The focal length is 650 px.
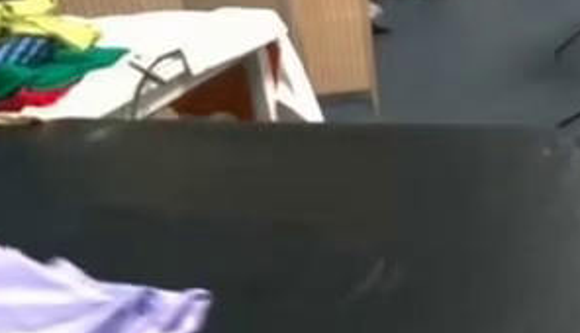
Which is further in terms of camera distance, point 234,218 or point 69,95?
point 69,95

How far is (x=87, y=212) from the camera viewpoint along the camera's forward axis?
2.135 ft

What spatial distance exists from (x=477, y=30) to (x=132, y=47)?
117.67 inches

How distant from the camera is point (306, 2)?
108.04 inches

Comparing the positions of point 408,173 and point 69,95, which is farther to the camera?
point 69,95

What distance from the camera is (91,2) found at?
8.589 ft

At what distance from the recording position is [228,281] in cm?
49.3

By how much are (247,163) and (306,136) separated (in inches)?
2.93

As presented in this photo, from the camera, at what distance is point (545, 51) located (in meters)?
3.247

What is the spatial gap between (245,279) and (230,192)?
5.88 inches

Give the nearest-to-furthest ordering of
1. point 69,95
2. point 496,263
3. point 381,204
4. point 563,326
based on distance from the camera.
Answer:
point 563,326, point 496,263, point 381,204, point 69,95

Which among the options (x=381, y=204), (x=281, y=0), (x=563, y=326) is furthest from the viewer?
(x=281, y=0)

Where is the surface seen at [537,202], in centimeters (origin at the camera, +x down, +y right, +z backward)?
(2.8, 19.8, -49.2)

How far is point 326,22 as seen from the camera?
2.787m

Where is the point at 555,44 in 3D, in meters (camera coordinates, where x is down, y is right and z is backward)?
(-0.662, 1.422, -3.316)

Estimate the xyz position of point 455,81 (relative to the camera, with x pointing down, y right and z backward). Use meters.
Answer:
(-0.418, 0.814, -3.104)

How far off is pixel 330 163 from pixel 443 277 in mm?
226

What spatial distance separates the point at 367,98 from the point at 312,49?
35.4 centimetres

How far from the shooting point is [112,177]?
0.717 m

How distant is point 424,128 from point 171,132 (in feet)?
1.004

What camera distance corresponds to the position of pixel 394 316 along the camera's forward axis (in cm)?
41.3

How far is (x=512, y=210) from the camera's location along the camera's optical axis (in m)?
0.492
